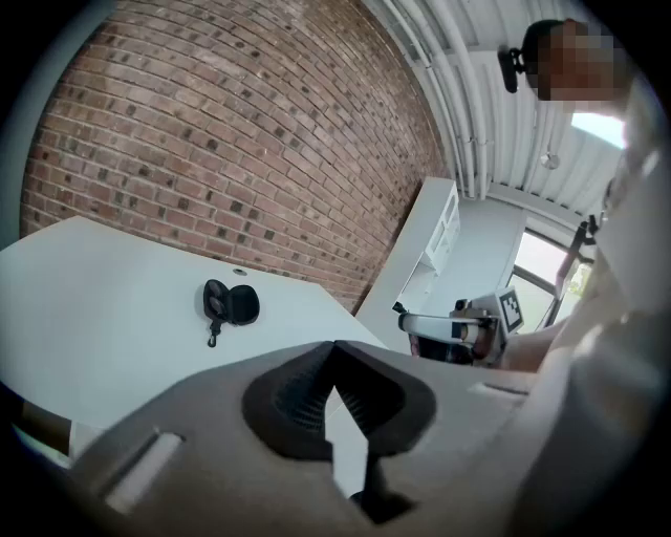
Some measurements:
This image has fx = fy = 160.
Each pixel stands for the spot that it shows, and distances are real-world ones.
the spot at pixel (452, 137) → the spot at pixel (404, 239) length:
1266 mm
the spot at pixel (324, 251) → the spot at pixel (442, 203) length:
1025 mm
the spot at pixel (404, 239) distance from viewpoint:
1235 mm
